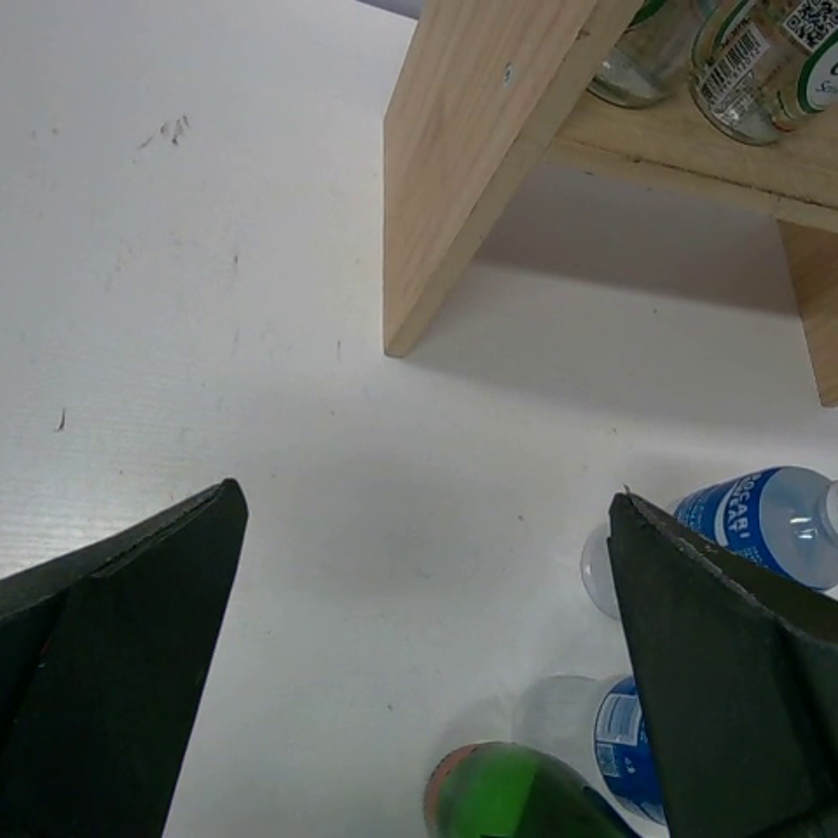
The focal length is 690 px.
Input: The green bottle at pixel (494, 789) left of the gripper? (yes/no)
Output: no
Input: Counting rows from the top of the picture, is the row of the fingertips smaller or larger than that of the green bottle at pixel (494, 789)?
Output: smaller
